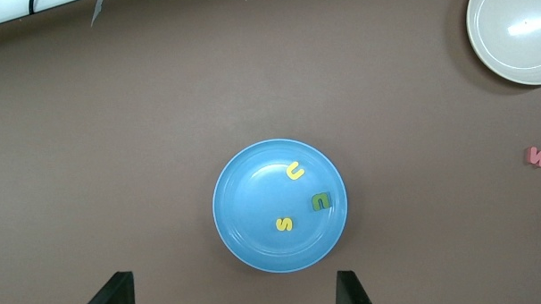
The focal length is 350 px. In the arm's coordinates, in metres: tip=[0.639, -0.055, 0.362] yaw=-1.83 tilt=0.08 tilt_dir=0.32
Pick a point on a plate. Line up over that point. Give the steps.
Plate: at (279, 193)
Spot straight below the gripper: (262, 182)
Error right in the picture: about 0.027 m
Error up in the picture: about -0.017 m
Picture right, in the arm's axes = (cos(yaw), sin(yaw)) = (cos(-1.83), sin(-1.83)) = (-0.256, -0.967)
Picture up, in the arm's axes = (-sin(yaw), cos(yaw)) = (0.967, -0.256)
Move = error right * picture right + error up * picture up = 0.027 * (-0.256, -0.967) + (-0.017) * (0.967, -0.256) = (-0.023, -0.022) m
New position = tip + move = (0.639, -0.055) + (-0.023, -0.022) = (0.616, -0.077) m
Distance to move = sqrt((-0.023)^2 + (-0.022)^2) = 0.032 m
Lined up to begin with (within 0.02 m)? 0.032 >= 0.02, so no
